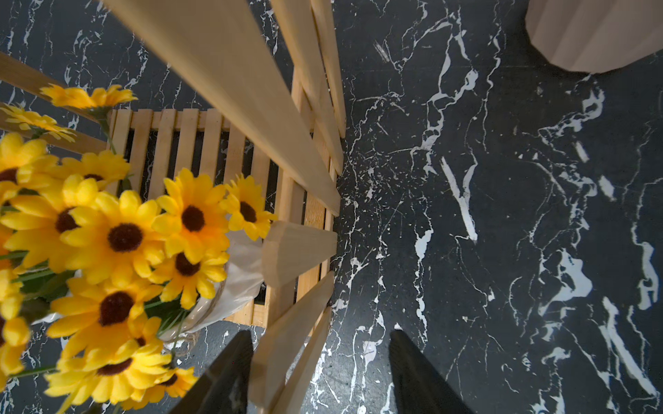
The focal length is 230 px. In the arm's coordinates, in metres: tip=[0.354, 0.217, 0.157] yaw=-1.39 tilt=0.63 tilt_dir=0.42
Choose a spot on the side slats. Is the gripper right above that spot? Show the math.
Side slats: pixel (286, 358)
Spot straight below the gripper: (347, 285)
Offset right in the image ≈ -0.016 m
Offset up in the image ≈ -0.008 m
Image right, in the arm's axes = (cos(yaw), sin(yaw)) = (cos(-1.39), sin(-1.39)) = (0.180, -0.984)
Image up, in the arm's axes = (-sin(yaw), cos(yaw)) = (0.984, 0.180)
Move = offset right * image right + offset up * image up = -0.016 * (0.180, -0.984) + (-0.008) * (0.984, 0.180) = (-0.011, 0.014) m
New position = tip + move = (0.354, 0.217) + (-0.011, 0.014) = (0.343, 0.231) m
Distance to move = sqrt((-0.011)^2 + 0.014^2) = 0.018 m
Lined up (within 0.02 m)? 0.018 < 0.02, so yes
